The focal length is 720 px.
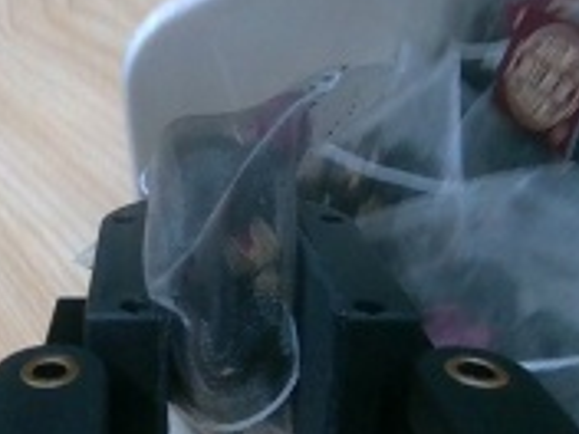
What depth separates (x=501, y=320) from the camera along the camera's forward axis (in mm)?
117

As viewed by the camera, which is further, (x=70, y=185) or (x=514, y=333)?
(x=70, y=185)

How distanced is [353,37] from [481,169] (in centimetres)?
3.3

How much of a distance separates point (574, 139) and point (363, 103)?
1.28 inches

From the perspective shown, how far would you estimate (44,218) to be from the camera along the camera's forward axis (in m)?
0.22

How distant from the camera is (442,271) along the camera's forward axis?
0.404 ft

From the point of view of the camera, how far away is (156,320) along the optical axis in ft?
0.25

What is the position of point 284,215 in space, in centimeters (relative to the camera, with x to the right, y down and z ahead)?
(-0.1, 0.0, 9.6)

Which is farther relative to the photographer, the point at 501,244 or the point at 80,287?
the point at 80,287

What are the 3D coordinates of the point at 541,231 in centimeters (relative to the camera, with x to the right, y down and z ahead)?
(3.8, 0.2, 12.0)

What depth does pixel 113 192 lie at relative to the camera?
0.23 m

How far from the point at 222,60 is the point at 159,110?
2.0 cm

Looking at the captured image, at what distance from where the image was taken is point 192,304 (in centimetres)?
9.0

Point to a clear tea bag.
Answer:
(228, 271)

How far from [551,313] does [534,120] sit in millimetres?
32

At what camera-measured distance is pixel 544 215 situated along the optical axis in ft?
0.40

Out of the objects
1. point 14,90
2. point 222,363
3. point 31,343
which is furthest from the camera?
point 14,90

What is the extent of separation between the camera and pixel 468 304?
120 millimetres
